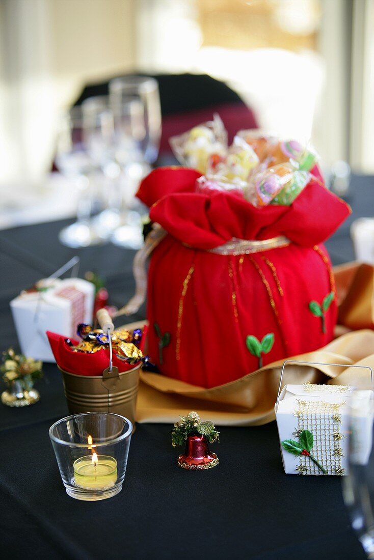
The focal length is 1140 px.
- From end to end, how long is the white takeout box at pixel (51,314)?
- Somewhere around 9.0cm.
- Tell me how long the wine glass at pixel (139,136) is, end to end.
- Roughly 22.9cm at its longest.
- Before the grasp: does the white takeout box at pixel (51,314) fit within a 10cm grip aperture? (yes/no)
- yes
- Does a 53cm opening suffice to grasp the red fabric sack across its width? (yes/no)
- yes
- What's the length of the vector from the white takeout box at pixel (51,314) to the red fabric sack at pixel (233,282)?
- Just about 20.0cm.
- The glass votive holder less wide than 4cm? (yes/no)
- no
